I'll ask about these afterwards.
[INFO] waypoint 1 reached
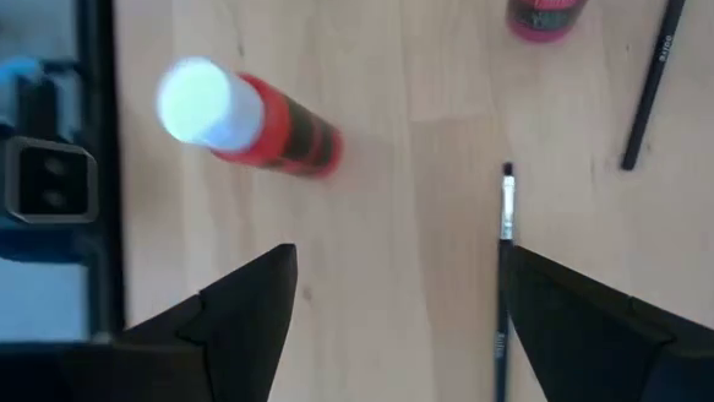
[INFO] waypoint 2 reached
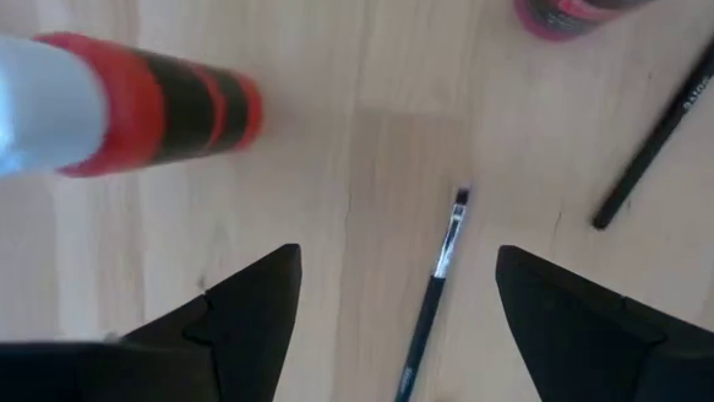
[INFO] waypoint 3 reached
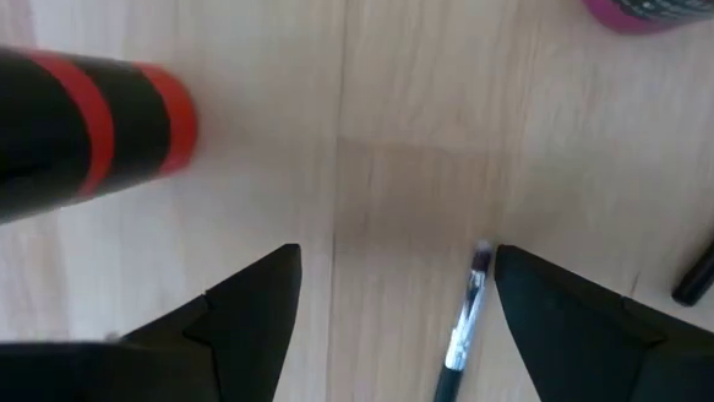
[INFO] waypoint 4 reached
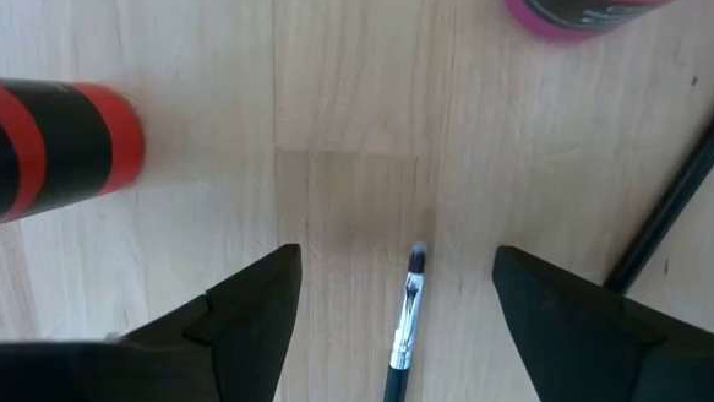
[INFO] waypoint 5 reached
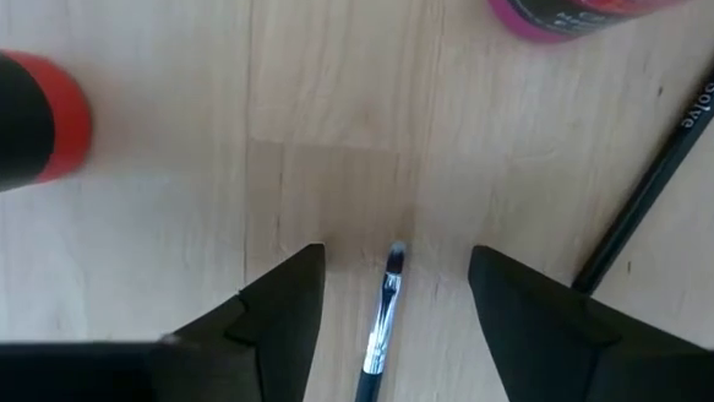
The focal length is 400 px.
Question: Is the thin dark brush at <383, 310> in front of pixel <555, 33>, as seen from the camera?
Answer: No

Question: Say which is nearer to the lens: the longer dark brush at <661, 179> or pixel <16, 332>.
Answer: longer dark brush at <661, 179>

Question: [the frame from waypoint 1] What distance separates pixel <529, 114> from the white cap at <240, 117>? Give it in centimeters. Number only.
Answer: 13.7

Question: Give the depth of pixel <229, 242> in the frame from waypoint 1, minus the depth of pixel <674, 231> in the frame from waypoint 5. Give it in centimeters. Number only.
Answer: 13.3

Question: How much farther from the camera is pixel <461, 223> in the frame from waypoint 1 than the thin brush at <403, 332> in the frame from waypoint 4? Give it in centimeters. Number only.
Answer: 8.2

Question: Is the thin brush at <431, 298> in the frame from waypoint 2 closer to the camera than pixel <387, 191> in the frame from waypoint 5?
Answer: No

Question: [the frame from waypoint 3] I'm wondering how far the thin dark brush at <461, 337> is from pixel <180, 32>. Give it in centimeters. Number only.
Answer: 11.8

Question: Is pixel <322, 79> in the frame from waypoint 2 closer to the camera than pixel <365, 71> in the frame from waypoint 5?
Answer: No

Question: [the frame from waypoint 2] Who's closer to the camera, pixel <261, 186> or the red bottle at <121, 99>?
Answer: red bottle at <121, 99>

